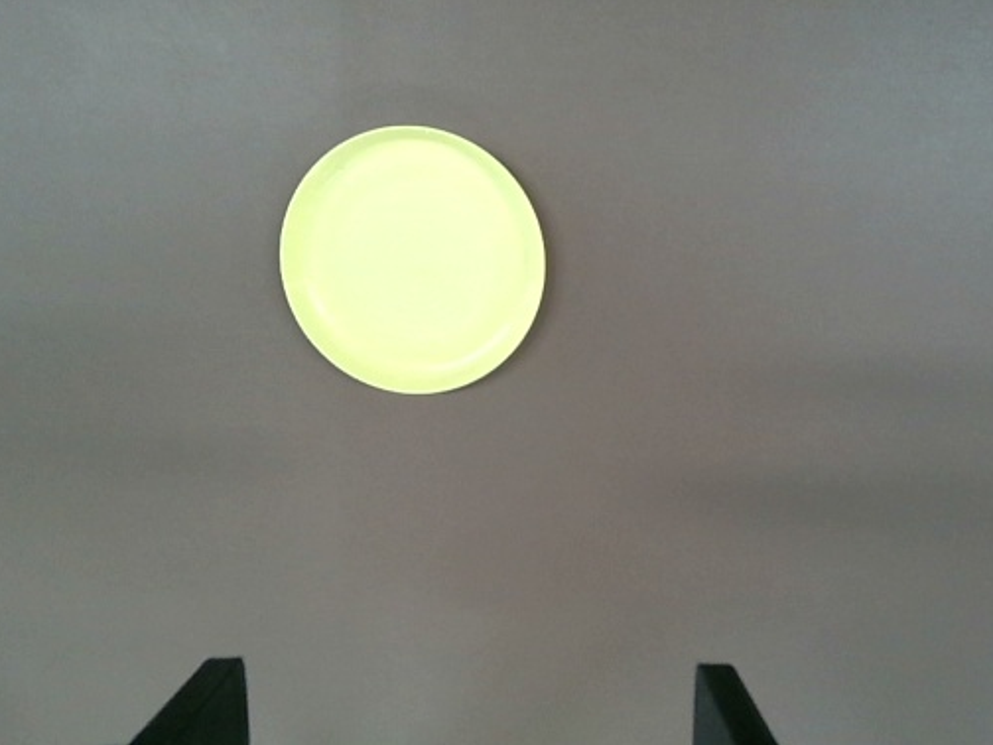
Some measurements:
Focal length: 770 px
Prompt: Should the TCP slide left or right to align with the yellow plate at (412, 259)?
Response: left

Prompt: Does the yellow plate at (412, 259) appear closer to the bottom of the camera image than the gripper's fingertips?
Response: no

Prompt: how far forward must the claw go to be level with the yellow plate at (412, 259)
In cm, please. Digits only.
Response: 40.2

